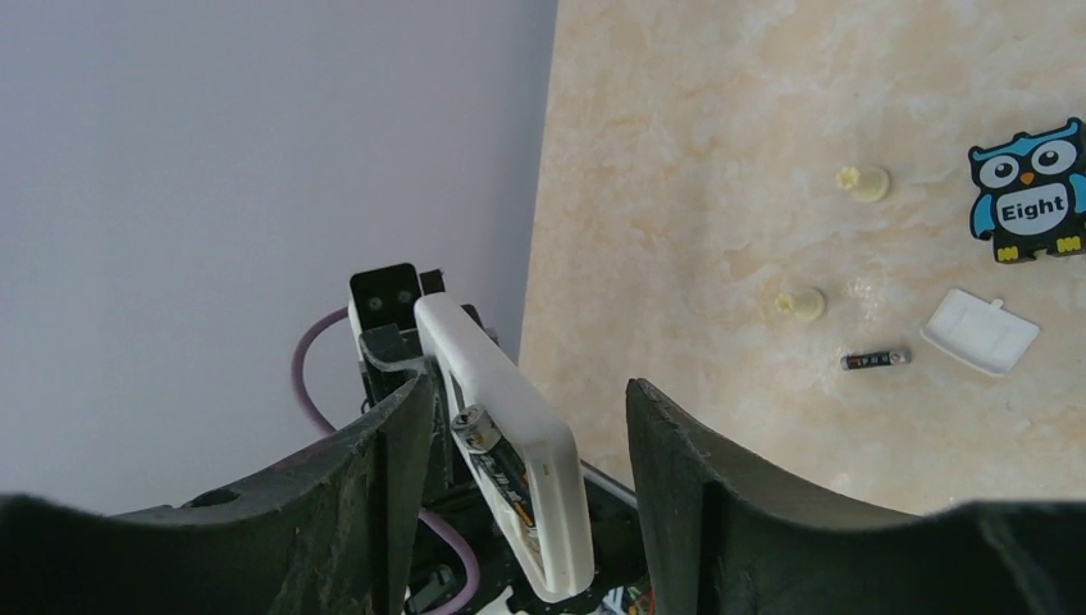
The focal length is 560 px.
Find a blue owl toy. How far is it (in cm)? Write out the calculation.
Pixel: (1027, 217)
Endpoints: (1027, 134), (1029, 260)
Apparent span = sqrt((1029 - 1027)^2 + (260 - 134)^2) = 126 px
Real span: about 6.8 cm
Distance = focal length * real span / apparent span = 560 * 6.8 / 126 = 30.2 cm
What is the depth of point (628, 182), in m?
0.58
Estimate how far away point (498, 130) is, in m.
0.74
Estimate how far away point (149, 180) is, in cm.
53.6
